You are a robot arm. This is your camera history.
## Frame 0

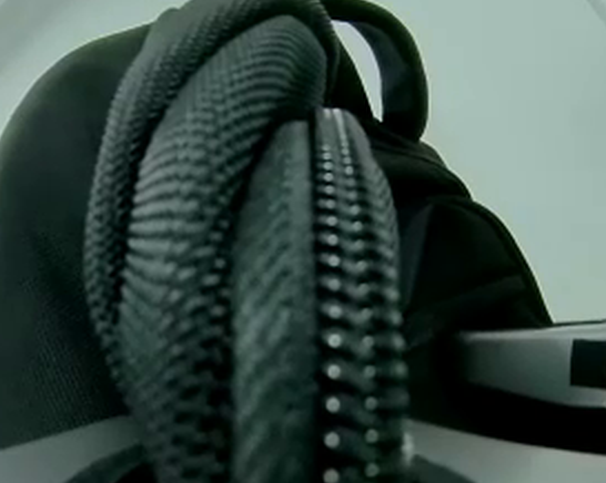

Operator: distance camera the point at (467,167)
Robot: approximately 569 mm
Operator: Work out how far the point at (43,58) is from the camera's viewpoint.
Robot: approximately 1210 mm
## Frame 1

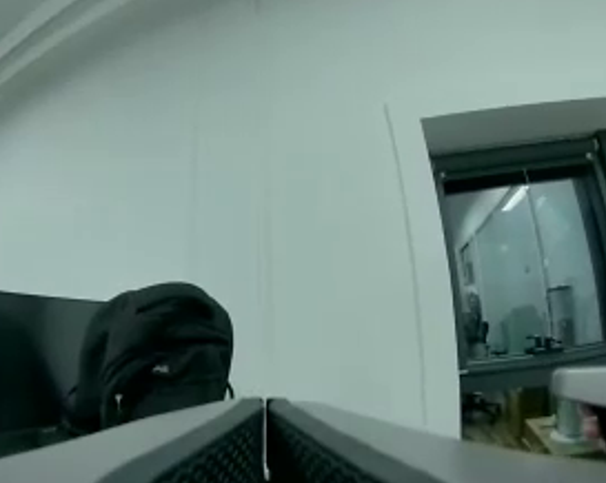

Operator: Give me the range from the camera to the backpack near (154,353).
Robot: approximately 530 mm
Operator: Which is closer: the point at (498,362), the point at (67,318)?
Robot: the point at (67,318)
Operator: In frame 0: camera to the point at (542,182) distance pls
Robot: approximately 522 mm
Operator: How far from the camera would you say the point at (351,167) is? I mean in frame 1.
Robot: approximately 1137 mm
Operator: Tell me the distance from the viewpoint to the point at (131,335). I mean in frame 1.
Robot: approximately 493 mm
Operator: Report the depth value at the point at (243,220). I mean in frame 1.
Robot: approximately 1199 mm
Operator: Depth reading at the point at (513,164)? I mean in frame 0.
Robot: approximately 543 mm
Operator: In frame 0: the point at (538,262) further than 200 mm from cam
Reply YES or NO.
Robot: YES
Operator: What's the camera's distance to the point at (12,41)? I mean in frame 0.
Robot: approximately 1472 mm
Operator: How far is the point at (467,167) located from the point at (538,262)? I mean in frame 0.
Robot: approximately 200 mm
